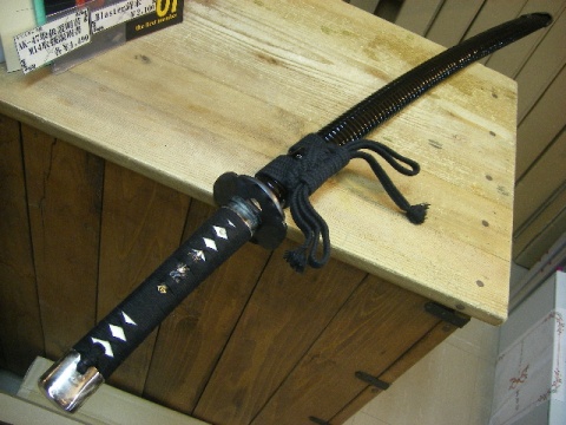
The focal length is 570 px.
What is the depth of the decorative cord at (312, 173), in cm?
63.9
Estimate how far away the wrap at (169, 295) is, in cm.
50.8
